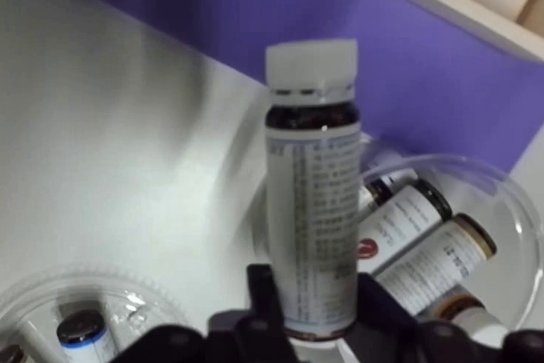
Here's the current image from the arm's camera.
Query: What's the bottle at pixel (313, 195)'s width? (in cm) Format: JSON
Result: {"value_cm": 2.6}
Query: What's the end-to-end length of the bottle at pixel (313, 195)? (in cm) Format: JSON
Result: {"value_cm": 8.1}
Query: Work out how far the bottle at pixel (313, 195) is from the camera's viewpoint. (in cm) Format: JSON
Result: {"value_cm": 14.6}
